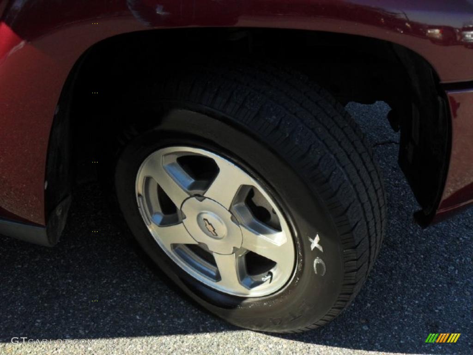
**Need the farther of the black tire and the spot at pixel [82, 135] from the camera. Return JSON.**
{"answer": "spot at pixel [82, 135]"}

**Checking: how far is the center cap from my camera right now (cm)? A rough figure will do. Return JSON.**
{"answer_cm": 196}

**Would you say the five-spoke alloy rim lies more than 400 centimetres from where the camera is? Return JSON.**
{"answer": false}

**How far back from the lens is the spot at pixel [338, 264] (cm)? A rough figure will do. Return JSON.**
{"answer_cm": 185}

